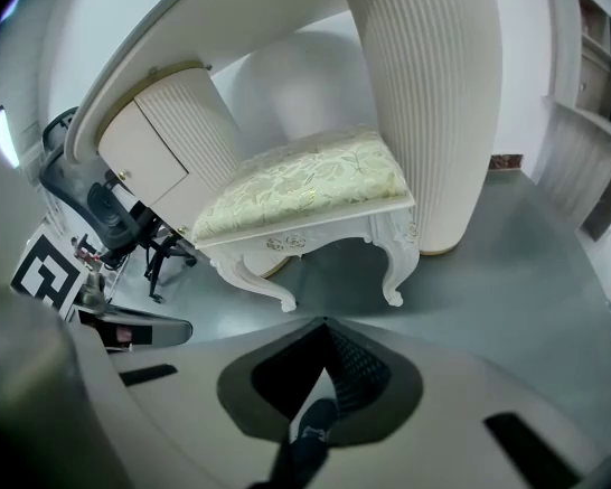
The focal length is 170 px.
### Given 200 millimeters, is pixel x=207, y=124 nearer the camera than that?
no

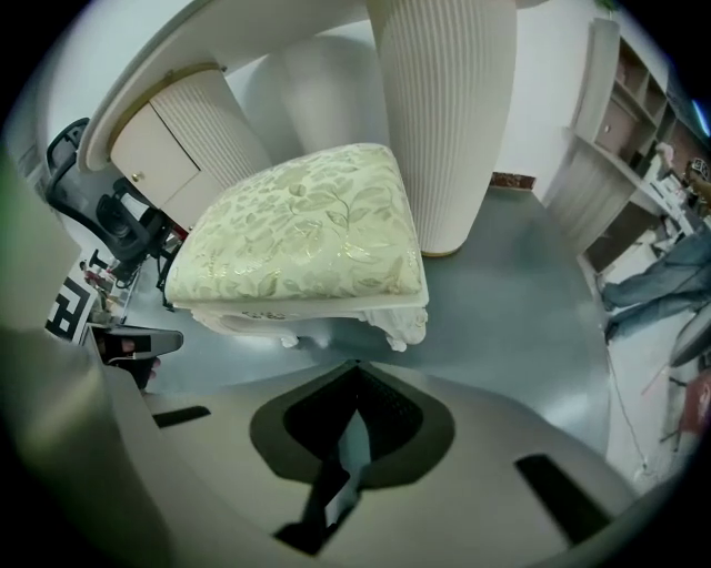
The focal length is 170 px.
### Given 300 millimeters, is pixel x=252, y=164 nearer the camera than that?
no

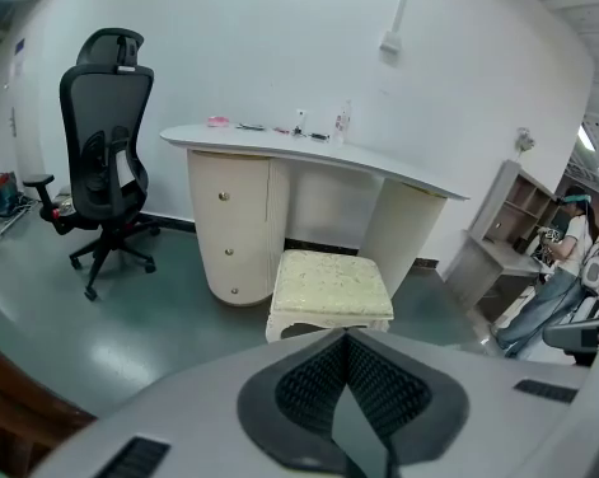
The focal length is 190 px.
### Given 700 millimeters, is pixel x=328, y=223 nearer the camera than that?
no

